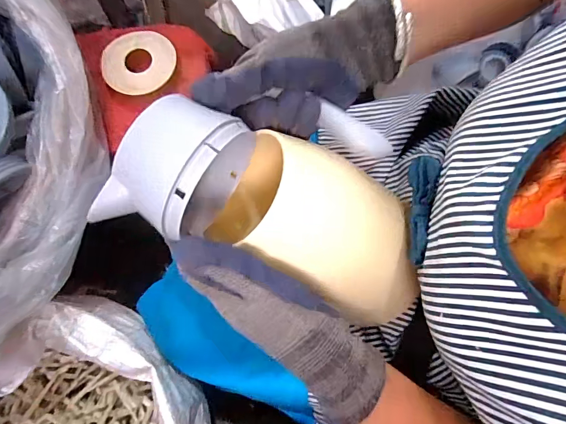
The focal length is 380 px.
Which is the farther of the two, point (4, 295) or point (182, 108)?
point (4, 295)

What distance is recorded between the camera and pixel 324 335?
0.24 metres

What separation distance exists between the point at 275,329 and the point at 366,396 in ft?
0.23

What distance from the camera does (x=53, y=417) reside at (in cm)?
46.6

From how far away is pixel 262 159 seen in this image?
36.3 centimetres

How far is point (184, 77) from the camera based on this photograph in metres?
0.55

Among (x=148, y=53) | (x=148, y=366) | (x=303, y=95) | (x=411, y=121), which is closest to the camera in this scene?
(x=303, y=95)

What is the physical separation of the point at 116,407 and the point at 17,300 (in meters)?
0.25

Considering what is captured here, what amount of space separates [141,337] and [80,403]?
16.3cm

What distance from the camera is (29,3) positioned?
1.281ft

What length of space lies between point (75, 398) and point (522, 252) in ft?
1.78

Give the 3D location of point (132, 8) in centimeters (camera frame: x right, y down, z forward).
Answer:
(-41.2, -55.8, 103.6)

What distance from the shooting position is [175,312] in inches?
14.51

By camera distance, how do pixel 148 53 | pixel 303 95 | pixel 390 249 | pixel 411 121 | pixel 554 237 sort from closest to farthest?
pixel 554 237 → pixel 303 95 → pixel 390 249 → pixel 411 121 → pixel 148 53

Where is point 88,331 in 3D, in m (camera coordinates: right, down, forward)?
(-0.205, 0.126, 0.399)

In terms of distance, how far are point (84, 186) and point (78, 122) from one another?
71 millimetres

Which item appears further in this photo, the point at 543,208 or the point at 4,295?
the point at 4,295

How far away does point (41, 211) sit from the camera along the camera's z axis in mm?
416

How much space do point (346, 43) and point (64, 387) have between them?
542 millimetres

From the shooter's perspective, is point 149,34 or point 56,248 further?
point 149,34

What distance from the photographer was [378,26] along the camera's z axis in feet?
0.90

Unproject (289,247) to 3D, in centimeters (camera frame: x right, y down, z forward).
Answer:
(0.5, 2.5, 26.2)

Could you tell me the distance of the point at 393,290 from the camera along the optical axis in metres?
0.34
